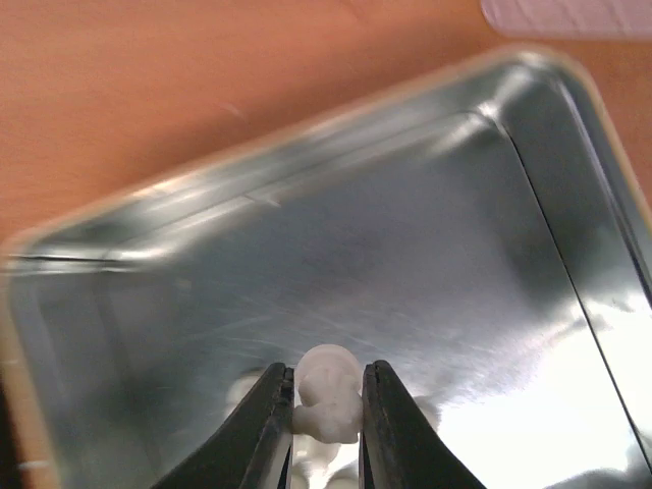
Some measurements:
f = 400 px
camera to pixel (512, 204) distance pls
Options: 159 mm | 268 mm
159 mm
Need the farther of pixel (517, 323) and pixel (346, 379) from the camera.
Options: pixel (346, 379) | pixel (517, 323)
pixel (517, 323)
How far is pixel (296, 212) from where the picture was taken?
Options: 162 mm | 306 mm
162 mm
How far apart are pixel (296, 212) and pixel (517, 323) in real space, point to point?
Options: 98 mm | 14 mm | 26 mm | 51 mm
98 mm
